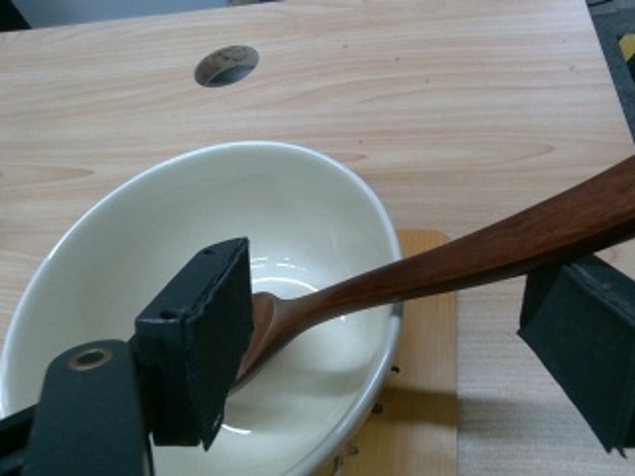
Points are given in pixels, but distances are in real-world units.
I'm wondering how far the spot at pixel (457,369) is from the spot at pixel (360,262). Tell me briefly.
Roughly 58 mm in a straight line.

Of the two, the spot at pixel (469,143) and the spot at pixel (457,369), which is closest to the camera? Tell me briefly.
The nearer one is the spot at pixel (457,369).

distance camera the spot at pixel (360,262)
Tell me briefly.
Close to 157 mm.

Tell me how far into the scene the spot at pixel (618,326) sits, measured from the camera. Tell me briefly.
The camera is 65 mm from the spot at pixel (618,326).

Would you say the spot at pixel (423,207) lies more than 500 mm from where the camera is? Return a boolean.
false

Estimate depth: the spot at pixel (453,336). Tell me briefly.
The depth is 169 mm.

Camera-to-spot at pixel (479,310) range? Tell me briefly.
The spot at pixel (479,310) sits about 175 mm away.

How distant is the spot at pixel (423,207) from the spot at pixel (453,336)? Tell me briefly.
My estimate is 69 mm.

